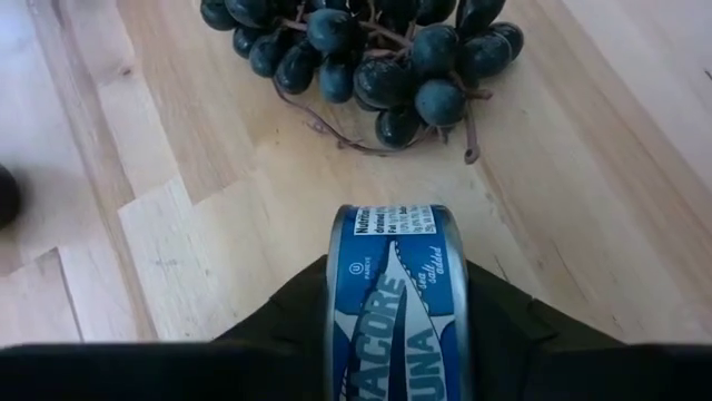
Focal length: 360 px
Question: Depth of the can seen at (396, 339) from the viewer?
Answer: ~0.075 m

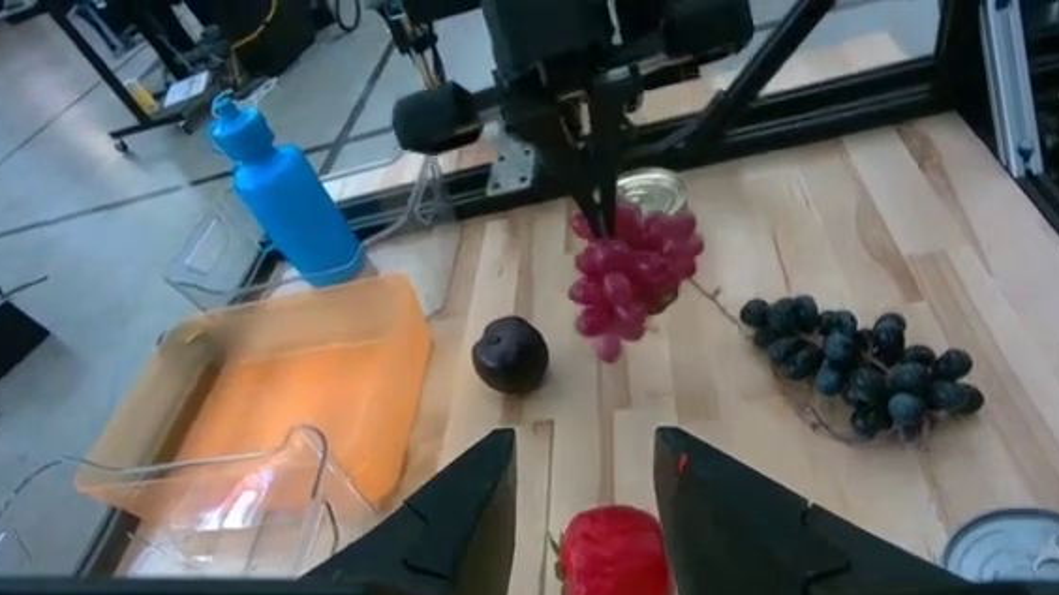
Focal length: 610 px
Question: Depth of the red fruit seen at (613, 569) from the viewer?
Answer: ~0.303 m

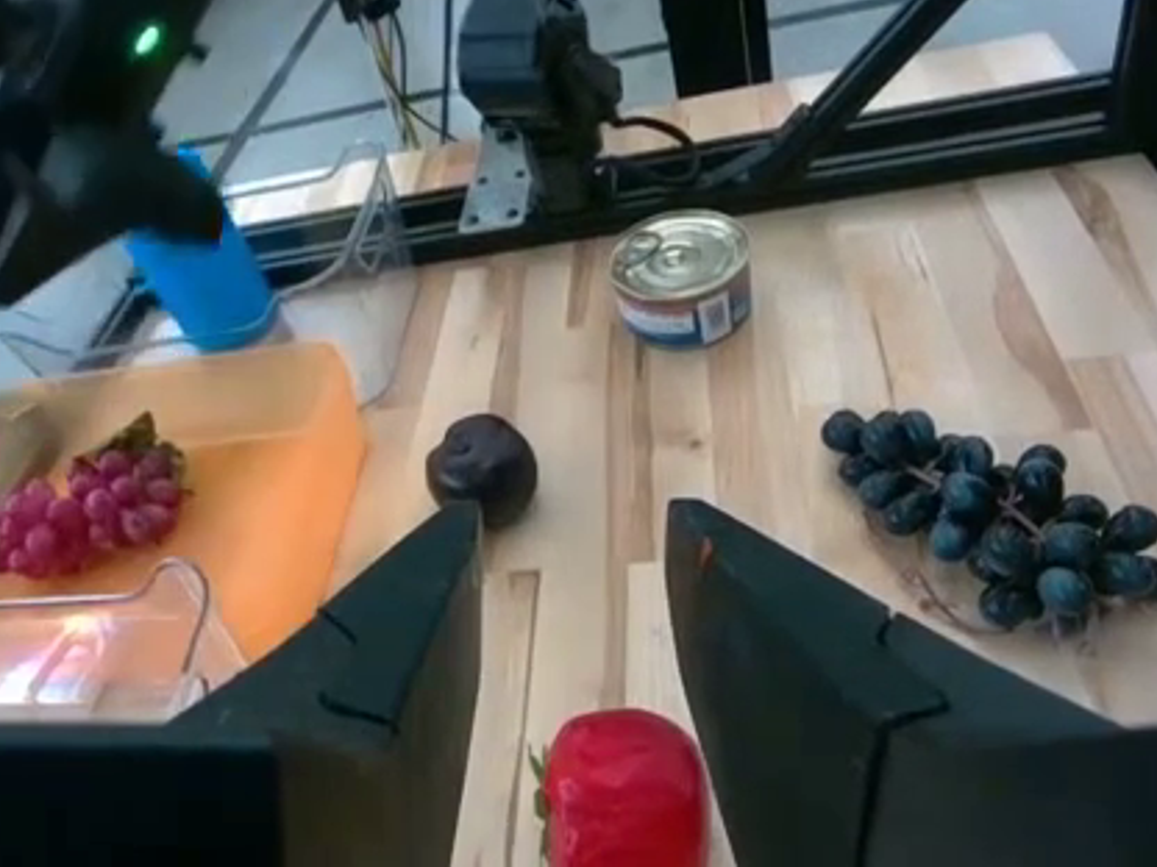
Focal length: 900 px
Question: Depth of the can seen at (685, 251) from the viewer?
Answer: ~0.539 m

